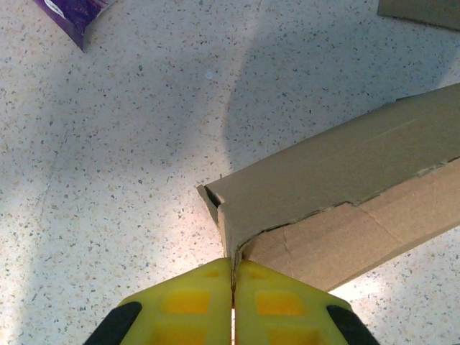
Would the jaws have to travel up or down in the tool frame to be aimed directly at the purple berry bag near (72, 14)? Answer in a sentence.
It's up.

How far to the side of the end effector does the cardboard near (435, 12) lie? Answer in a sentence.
It comes to 7.6 in right.

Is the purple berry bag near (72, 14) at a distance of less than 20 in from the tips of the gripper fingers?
Yes

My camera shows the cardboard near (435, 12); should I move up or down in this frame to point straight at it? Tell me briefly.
Up in the wrist-cam view.

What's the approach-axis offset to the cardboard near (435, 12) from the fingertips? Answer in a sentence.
The cardboard near (435, 12) is 9.7 in ahead.

